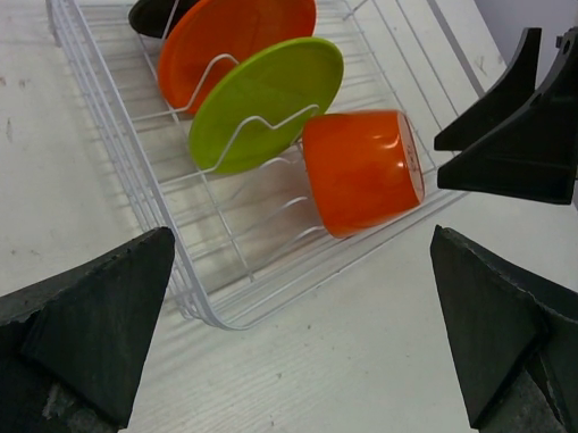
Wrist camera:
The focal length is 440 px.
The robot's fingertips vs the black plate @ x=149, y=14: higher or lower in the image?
The robot's fingertips are lower in the image.

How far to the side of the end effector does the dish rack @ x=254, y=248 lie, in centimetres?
Probably 5 centimetres to the left.

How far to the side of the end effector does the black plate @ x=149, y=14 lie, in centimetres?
Probably 12 centimetres to the left.

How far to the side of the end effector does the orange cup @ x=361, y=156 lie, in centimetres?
Probably 4 centimetres to the right.

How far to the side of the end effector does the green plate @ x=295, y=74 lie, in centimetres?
Probably 1 centimetre to the left.

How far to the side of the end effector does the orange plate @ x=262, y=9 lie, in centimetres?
Probably 4 centimetres to the left.

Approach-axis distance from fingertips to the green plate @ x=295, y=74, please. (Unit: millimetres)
213 millimetres from the fingertips.

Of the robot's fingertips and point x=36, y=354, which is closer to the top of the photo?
The robot's fingertips are closer to the top edge than point x=36, y=354.

